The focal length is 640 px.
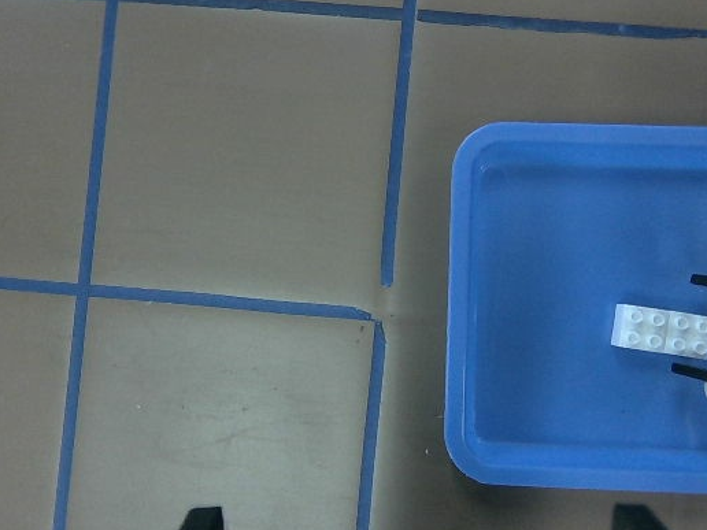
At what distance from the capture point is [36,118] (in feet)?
1.74

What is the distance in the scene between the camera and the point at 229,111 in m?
0.52

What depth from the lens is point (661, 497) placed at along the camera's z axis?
47.5 cm

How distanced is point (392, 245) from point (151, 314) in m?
0.20

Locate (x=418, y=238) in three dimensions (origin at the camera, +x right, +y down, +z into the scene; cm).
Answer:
(5.1, -2.0, 50.0)

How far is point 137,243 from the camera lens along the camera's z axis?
517 mm

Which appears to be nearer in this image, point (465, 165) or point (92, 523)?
point (465, 165)

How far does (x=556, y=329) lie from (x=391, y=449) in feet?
0.52

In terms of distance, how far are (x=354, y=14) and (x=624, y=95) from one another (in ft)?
0.73

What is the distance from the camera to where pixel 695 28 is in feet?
1.62

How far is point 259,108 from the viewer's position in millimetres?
516

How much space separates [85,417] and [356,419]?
0.713 feet

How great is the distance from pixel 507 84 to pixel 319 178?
166mm

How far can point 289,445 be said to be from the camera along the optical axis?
0.50m

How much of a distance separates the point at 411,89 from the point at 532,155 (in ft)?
0.36

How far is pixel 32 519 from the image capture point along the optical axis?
50.9 cm

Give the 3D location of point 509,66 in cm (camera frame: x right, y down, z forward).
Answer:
(12.3, -15.7, 50.4)

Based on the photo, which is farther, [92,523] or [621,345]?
[92,523]

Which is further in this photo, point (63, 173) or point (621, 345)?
point (63, 173)

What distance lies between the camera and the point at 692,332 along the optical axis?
46.2 cm

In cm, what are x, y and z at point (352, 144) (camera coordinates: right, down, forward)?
(0.0, -9.6, 50.9)
